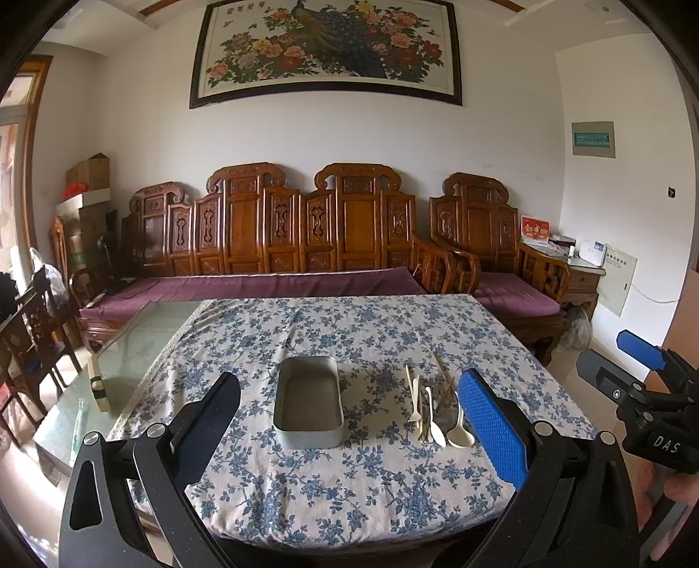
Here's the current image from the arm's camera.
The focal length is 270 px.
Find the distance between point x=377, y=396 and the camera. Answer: 0.53m.
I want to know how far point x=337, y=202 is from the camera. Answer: 1.51m.
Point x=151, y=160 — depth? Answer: 1.32m.
